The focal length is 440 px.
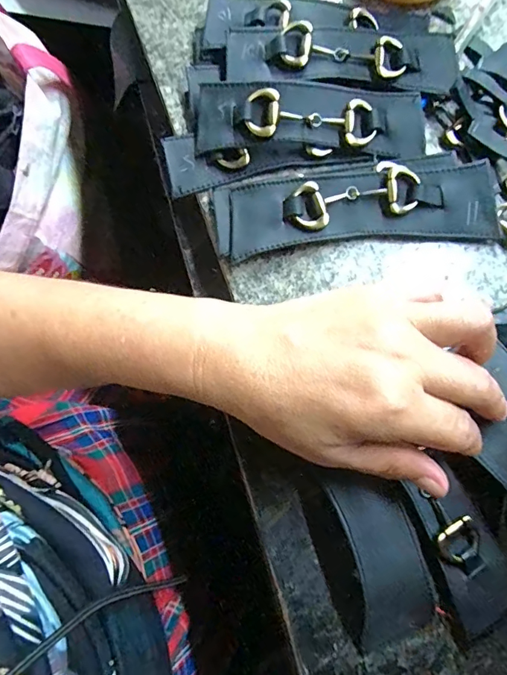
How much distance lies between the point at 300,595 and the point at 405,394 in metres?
0.13

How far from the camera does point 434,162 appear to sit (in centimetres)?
25.6

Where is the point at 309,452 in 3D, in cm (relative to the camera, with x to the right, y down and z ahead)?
(2.5, 5.2, 19.9)

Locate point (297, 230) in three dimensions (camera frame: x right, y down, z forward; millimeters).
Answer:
(25, -59, 247)

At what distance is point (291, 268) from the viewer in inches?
10.02

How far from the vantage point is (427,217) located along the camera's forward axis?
253mm

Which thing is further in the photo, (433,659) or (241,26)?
(241,26)

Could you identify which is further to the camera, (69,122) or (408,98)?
(69,122)

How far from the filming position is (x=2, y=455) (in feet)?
1.03

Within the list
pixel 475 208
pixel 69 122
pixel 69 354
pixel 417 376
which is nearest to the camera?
pixel 417 376

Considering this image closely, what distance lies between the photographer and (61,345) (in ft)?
0.73

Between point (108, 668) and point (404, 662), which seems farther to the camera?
point (108, 668)

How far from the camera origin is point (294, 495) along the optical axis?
0.25 m

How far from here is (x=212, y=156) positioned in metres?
0.26

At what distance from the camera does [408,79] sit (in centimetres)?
26.2

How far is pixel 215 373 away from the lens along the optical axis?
0.20 meters

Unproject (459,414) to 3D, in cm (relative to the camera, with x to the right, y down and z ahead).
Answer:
(9.1, 3.4, 19.6)

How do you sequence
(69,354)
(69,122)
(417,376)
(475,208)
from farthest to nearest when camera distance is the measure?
(69,122)
(475,208)
(69,354)
(417,376)

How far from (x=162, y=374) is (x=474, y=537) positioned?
186 mm

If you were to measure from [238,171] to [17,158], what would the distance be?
0.18 m

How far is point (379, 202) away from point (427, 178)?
0.099 ft

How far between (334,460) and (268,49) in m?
0.23
